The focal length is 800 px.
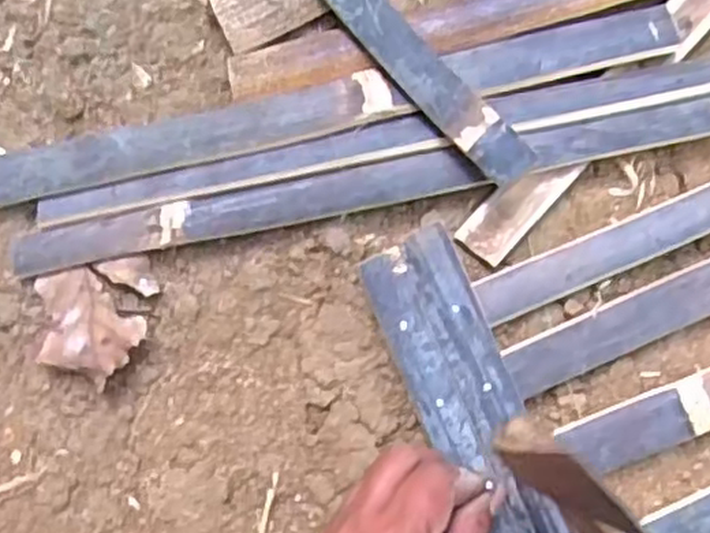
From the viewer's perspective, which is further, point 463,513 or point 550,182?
point 550,182

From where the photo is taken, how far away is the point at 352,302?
1.480ft

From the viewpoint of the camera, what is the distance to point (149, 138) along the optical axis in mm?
451

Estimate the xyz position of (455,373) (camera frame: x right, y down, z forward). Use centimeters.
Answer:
(5.4, 5.7, 42.3)

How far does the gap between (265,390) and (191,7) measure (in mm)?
231

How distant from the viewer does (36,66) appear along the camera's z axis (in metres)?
0.482

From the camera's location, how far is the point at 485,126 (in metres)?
0.426

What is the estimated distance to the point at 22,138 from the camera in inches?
18.66

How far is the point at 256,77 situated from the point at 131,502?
24.7cm

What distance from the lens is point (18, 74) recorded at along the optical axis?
18.98 inches

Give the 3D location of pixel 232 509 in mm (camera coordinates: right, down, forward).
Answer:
(-67, 133, 442)

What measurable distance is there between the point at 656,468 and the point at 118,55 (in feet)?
1.278

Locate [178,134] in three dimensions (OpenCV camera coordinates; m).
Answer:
(-0.099, -0.074, 0.449)

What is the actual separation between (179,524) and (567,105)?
12.35 inches

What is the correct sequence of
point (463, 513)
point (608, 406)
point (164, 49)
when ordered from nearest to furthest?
1. point (463, 513)
2. point (608, 406)
3. point (164, 49)

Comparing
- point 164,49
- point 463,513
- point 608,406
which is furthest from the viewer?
point 164,49

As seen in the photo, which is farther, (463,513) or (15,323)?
(15,323)

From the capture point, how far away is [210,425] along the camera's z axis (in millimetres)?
448

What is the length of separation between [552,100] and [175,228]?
8.74 inches

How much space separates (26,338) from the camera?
457 millimetres

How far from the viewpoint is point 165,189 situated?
44.9 centimetres

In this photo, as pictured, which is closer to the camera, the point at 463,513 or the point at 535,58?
the point at 463,513
